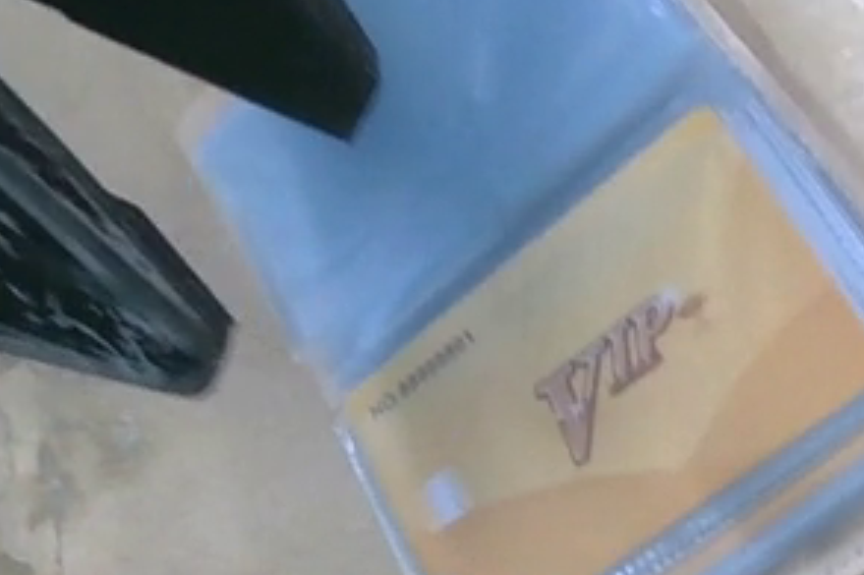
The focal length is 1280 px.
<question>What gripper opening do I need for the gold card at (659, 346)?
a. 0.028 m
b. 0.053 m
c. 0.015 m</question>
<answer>b. 0.053 m</answer>
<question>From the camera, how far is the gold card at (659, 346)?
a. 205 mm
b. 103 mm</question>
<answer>a. 205 mm</answer>
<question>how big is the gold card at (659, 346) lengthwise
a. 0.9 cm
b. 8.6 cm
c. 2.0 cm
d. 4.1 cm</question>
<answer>b. 8.6 cm</answer>
